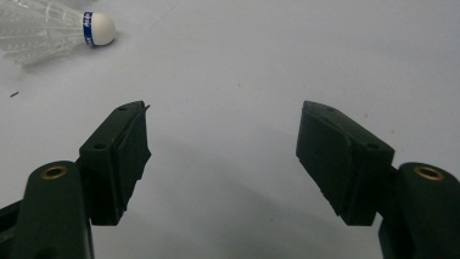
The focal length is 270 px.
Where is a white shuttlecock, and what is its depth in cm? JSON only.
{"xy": [41, 28], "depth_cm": 19.2}
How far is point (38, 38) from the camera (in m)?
0.193
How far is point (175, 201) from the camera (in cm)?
12.6
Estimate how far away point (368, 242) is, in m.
0.105
